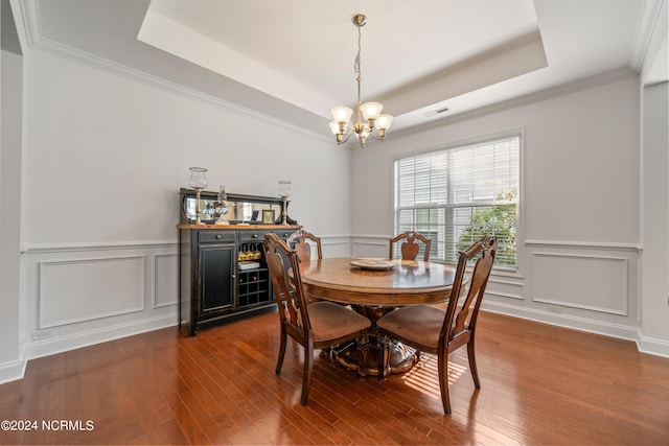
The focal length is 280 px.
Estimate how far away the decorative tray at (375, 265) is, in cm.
239.1
